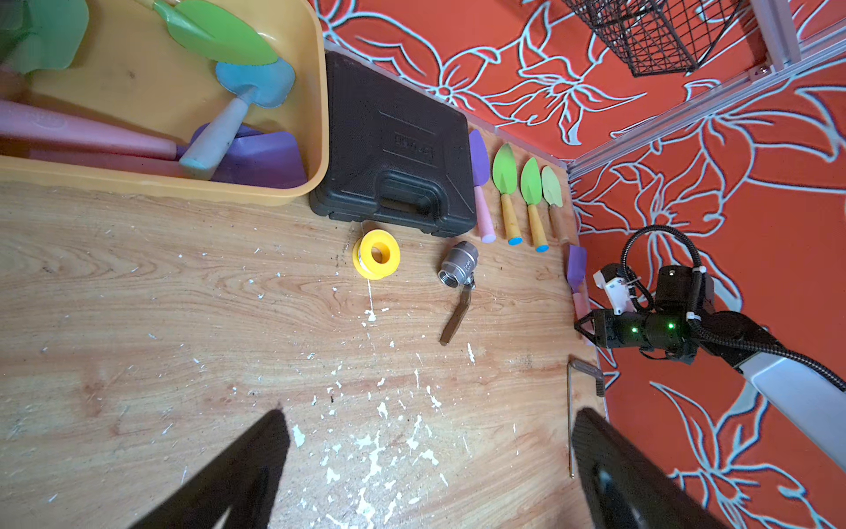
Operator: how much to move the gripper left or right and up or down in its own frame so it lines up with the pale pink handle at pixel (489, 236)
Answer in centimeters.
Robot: It's 10.3 centimeters to the right and 10.8 centimeters down.
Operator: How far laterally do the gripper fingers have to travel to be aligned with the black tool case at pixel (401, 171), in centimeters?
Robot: 3.4 centimeters to the left.
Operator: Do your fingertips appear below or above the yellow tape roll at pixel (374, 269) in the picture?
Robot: In the picture, the fingertips are below the yellow tape roll at pixel (374, 269).
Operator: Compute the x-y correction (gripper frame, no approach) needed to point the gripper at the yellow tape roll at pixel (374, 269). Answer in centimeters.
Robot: To line the gripper up with the yellow tape roll at pixel (374, 269) in its own frame, it should move 6.6 centimeters to the left and 9.3 centimeters down.
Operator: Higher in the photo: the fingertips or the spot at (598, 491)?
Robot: In the photo, the fingertips appear higher than the spot at (598, 491).
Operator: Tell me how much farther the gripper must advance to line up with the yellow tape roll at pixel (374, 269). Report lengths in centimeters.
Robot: About 26.3 centimeters, forward only.
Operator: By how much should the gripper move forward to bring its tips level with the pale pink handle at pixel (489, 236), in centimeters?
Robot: 39.4 centimeters.
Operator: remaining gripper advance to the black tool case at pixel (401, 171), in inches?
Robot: Approximately 12.6 inches.
